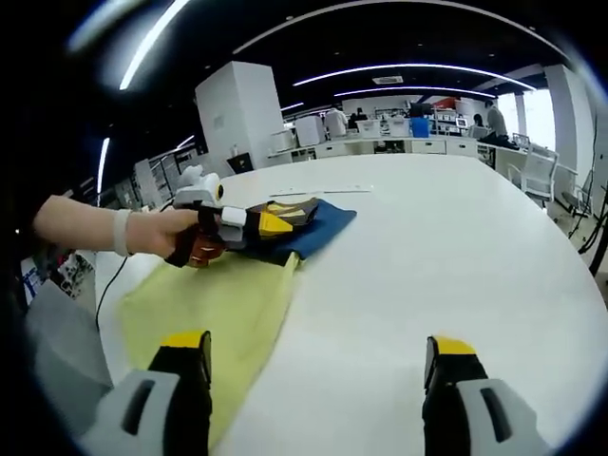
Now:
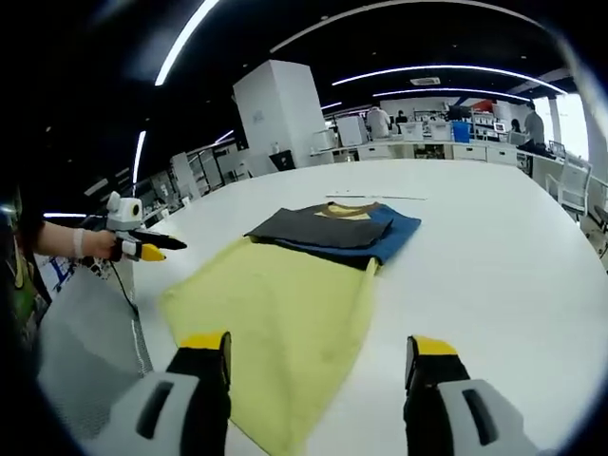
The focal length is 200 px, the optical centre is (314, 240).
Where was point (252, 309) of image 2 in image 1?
[182, 308]
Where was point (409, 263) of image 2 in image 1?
[335, 256]
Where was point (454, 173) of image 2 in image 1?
[405, 165]
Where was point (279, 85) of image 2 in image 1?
[240, 86]
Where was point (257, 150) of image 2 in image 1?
[217, 154]
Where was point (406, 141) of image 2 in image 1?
[363, 138]
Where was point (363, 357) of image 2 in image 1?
[271, 355]
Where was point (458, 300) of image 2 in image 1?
[385, 293]
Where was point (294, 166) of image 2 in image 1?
[252, 168]
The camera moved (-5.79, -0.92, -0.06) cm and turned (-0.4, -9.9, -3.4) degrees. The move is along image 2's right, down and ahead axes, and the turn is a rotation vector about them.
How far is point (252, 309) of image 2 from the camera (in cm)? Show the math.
Same point in image 1: (182, 308)
Lens distortion: too large to triangulate
Depth by eye: about 23.0 cm
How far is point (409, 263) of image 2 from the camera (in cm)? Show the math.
Same point in image 1: (335, 256)
Lens distortion: too large to triangulate
Depth by eye: about 24.2 cm
